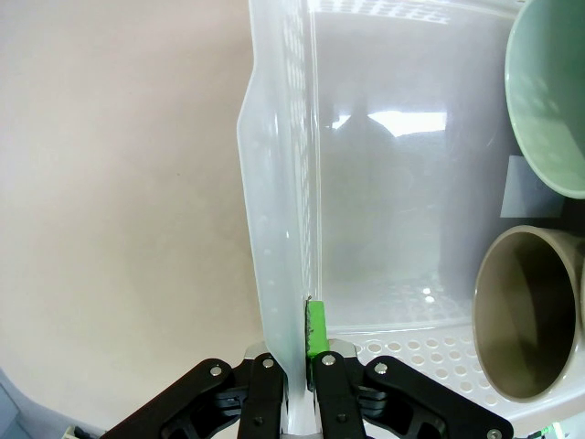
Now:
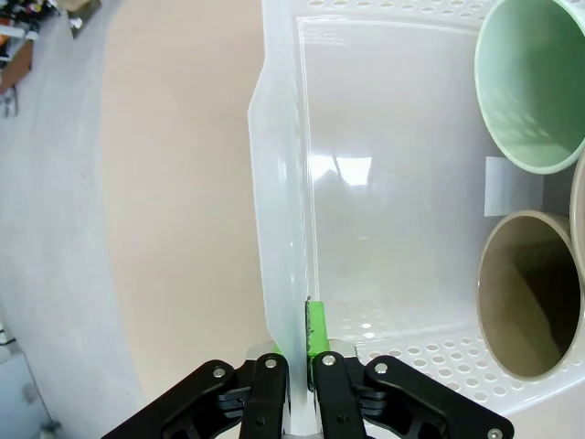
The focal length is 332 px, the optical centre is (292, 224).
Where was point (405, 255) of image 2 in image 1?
[63, 166]
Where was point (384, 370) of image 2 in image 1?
on the gripper
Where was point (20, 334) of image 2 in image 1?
out of view
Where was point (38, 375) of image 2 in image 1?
out of view
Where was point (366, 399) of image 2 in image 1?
on the gripper
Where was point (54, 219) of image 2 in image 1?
out of view
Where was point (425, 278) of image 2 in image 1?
[89, 188]
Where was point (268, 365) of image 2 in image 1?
on the gripper
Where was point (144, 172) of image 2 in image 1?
out of view
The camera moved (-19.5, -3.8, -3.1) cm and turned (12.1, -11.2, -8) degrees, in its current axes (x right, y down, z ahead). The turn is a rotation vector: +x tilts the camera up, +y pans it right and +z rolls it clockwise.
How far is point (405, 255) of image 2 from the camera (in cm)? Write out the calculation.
Match in image 1: (63, 166)
Lens distortion: too large to triangulate
Depth: about 24.3 cm
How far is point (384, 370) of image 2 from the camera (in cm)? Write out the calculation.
Match in image 1: it moves with the camera, so can't triangulate
Depth: about 9.7 cm
